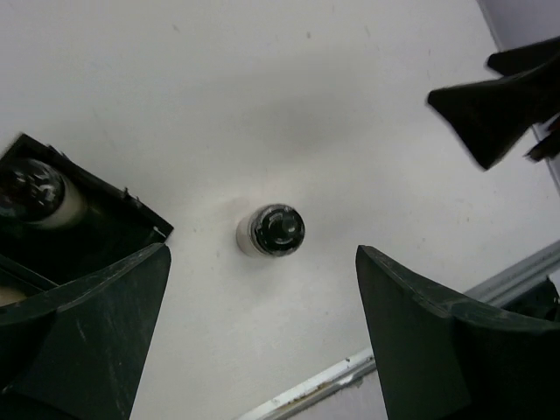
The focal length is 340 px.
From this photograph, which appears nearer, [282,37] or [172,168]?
[172,168]

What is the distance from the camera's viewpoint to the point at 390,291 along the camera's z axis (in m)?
0.106

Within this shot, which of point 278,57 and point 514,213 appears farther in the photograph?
point 514,213

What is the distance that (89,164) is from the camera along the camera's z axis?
1.419ft

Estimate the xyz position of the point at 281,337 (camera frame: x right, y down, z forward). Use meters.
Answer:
(0.011, 0.169, 0.467)

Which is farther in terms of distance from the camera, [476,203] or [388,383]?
[476,203]

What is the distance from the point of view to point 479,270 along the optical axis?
22.58 inches

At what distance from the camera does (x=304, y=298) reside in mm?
484

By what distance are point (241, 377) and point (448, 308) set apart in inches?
16.61

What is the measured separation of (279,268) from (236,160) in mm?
163

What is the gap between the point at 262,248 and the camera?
380 mm

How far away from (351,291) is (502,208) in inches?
13.23

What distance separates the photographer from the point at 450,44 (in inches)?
24.87

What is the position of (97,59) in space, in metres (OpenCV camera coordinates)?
(-0.235, -0.205, 0.454)

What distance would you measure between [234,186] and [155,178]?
10.5cm

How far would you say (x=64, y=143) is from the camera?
1.403ft

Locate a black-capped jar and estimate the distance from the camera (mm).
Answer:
(35,193), 304 mm

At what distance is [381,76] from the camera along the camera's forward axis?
57.7cm
